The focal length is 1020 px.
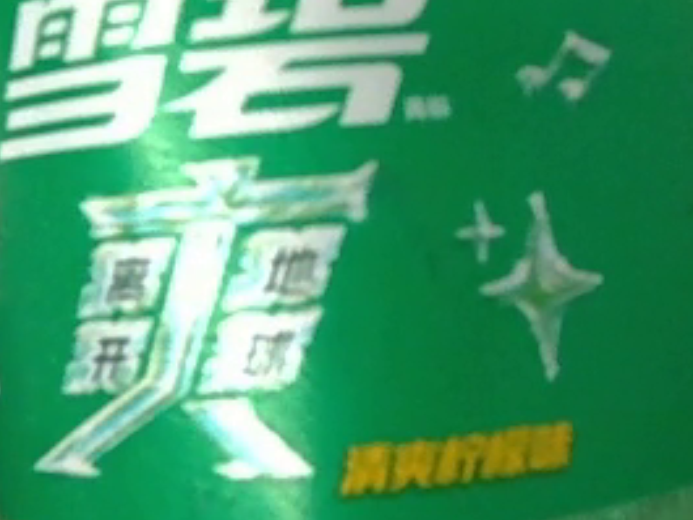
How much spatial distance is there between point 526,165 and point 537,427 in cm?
1.3

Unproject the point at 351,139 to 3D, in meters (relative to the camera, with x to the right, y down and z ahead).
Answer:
(0.000, -0.006, 0.047)

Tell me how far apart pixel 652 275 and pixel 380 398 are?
0.056 ft

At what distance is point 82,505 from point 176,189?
1.6cm

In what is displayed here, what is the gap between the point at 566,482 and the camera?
0.05 metres

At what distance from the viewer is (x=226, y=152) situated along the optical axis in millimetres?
47

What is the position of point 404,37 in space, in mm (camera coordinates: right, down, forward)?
(3, -10, 46)

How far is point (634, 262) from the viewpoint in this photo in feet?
0.18

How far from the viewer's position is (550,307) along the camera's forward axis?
0.05 metres

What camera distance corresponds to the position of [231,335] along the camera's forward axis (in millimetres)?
48

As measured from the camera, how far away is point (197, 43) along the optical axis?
0.05m

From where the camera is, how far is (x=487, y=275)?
0.05m

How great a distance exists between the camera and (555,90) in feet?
0.17

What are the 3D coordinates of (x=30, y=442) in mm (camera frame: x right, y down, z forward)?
(-15, 9, 53)

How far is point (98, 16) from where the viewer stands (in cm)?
4.8

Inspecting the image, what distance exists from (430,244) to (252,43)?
0.01 metres
